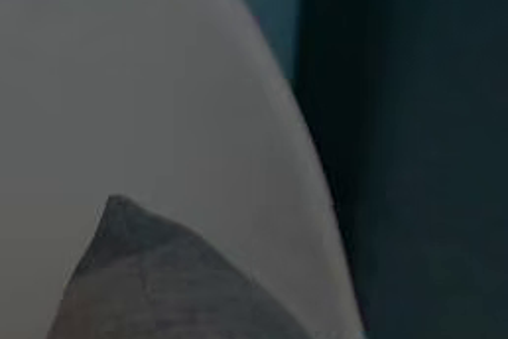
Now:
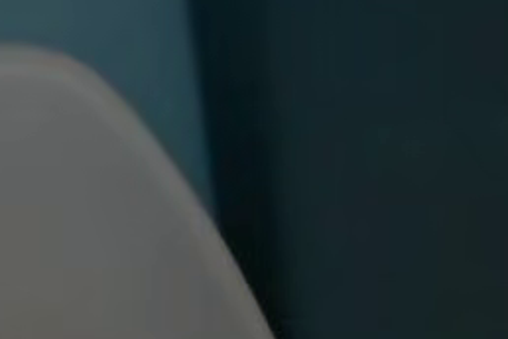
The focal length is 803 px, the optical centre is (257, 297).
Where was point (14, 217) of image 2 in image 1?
[121, 144]
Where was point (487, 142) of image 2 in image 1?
out of view
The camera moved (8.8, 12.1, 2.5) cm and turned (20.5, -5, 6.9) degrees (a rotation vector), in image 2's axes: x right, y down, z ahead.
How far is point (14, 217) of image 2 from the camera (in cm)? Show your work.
In image 1: (121, 144)
Lens distortion: small
Corrected for the turn = (121, 144) rotated by (-20.5, 5, -6.9) degrees = (193, 447)
Disparity in y = 447 - 217 = 230 px
Pixels from centre = 447 - 297 = 150 px
Depth = (focal length · move down - pixels from centre · move ahead) / disparity = (803 · 12.1 - 150 · 2.5) / 230 = (9716.3 - 375) / 230 = 9341.3 / 230 = 40.6 cm
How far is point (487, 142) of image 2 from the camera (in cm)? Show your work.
In image 1: out of view, so can't triangulate
Estimated depth ≈ 51.6 cm
